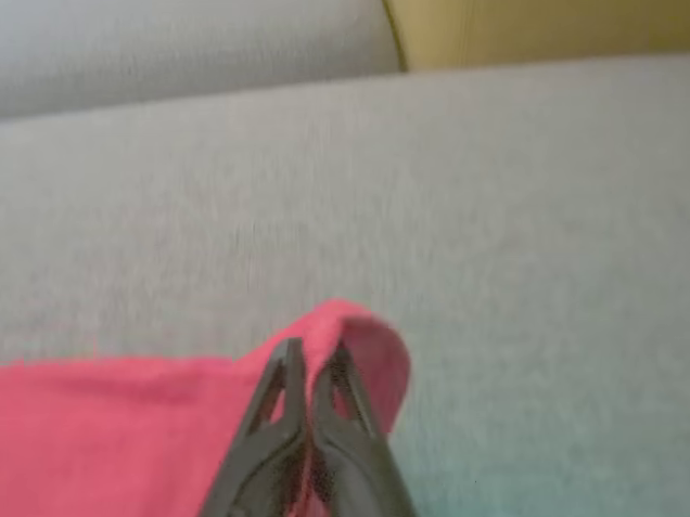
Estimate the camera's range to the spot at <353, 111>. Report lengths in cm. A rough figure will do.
Maybe 29 cm.
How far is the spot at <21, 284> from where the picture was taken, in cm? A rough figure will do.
About 20 cm from the camera.
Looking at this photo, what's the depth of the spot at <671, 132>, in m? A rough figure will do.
The spot at <671, 132> sits about 0.26 m away.
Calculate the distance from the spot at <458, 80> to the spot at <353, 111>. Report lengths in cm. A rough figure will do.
Estimated: 7 cm.
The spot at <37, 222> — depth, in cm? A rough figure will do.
It's about 23 cm away.
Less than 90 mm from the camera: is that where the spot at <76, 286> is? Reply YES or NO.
NO.
